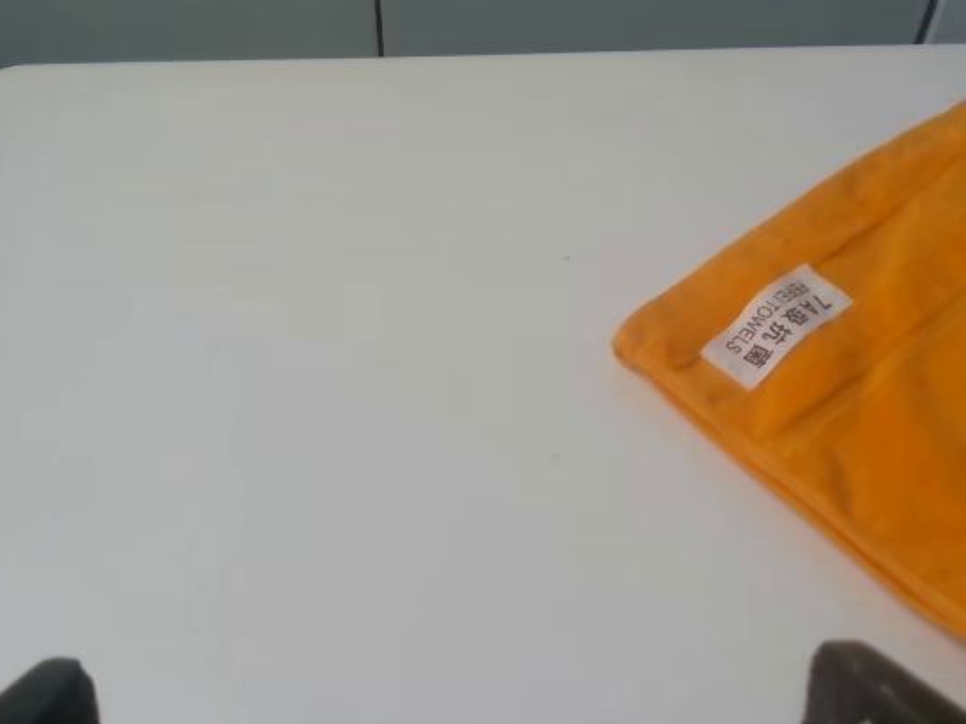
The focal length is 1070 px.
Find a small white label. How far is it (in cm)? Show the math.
Pixel: (798, 301)
Edges: (753, 300), (793, 347)
Span in pixels = √((793 - 753)² + (347 - 300)²) = 62 px
Physical span ≈ 2.9 cm
Distance from the camera = focal length · physical span / span in pixels = 1070 · 2.9 / 62 = 50.0 cm
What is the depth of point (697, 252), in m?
0.54
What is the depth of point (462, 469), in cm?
45.9
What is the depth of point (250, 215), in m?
0.57
